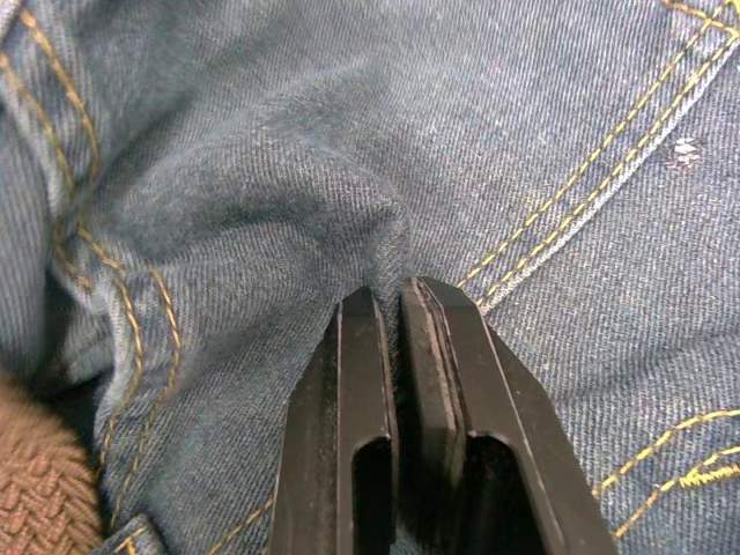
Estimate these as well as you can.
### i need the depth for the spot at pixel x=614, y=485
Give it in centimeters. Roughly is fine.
8 cm

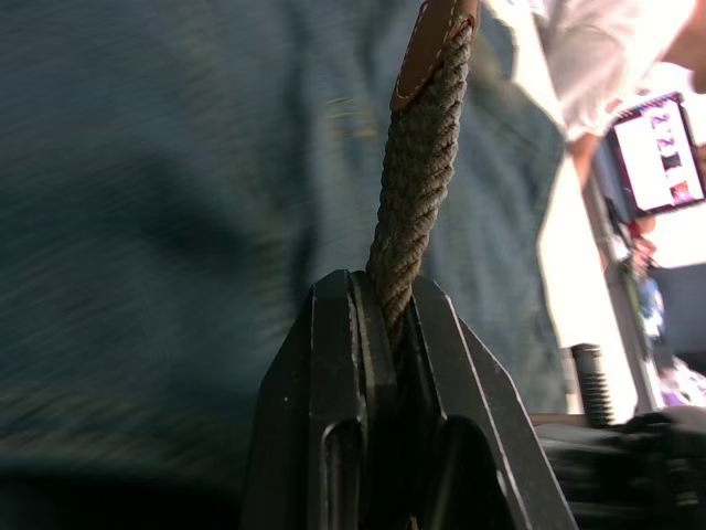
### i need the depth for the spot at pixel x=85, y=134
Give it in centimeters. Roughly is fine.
10 cm

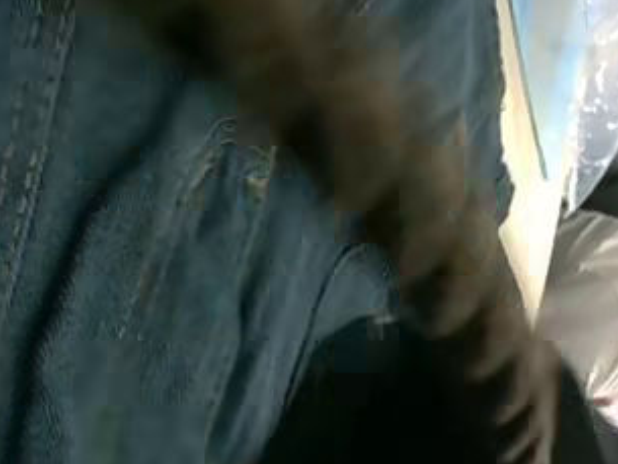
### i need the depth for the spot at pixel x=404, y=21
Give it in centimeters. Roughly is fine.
30 cm

